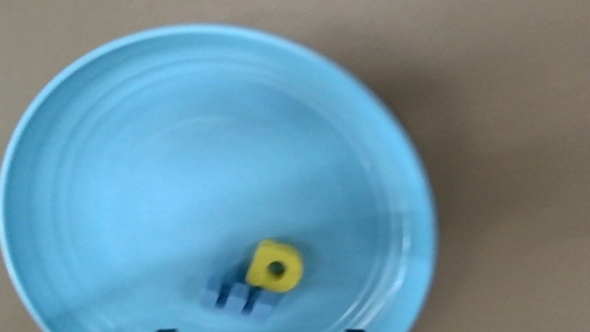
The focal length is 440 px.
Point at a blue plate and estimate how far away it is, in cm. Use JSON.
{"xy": [183, 145], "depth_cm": 20.2}
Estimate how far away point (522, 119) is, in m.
0.20
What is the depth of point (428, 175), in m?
0.21
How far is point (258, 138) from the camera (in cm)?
19.9
